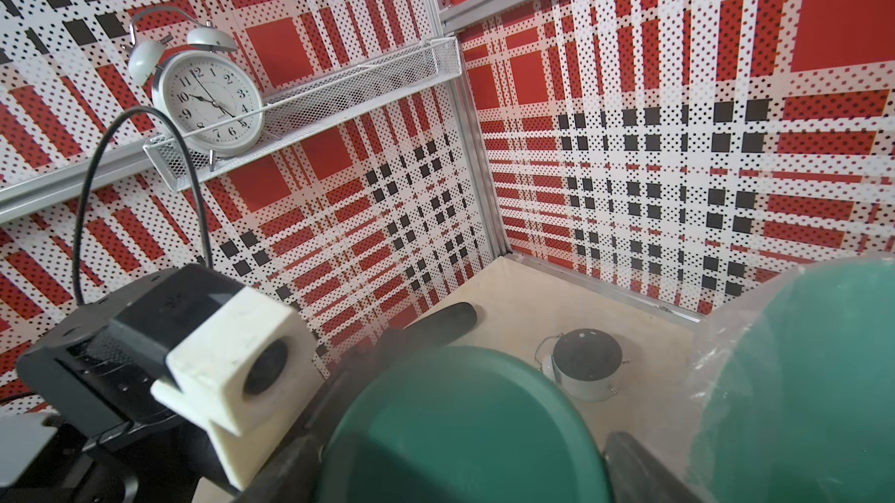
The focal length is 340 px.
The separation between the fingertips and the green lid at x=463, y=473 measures 0.8 centimeters.
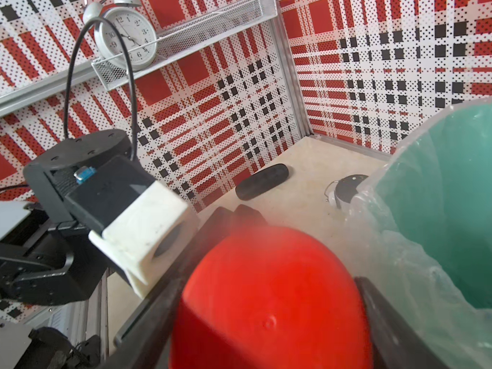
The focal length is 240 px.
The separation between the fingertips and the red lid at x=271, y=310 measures 2.6 centimeters.
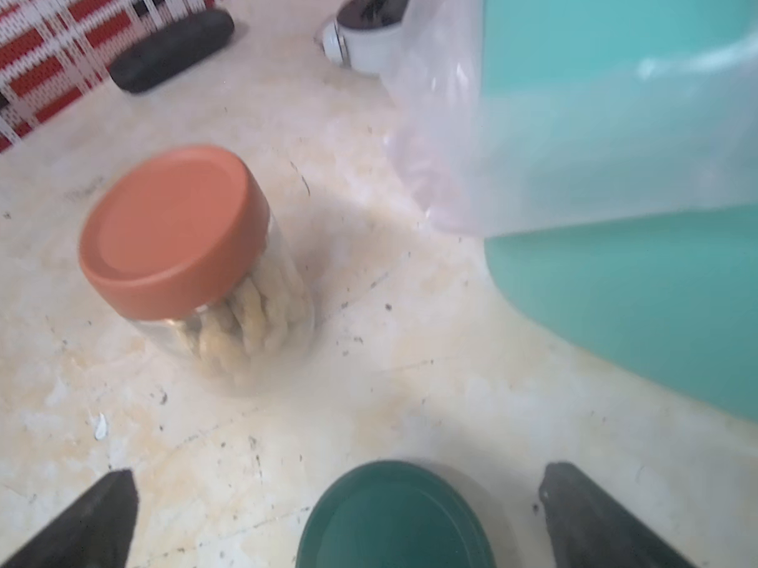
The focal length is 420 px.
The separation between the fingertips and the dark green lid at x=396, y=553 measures 10.1 centimeters.
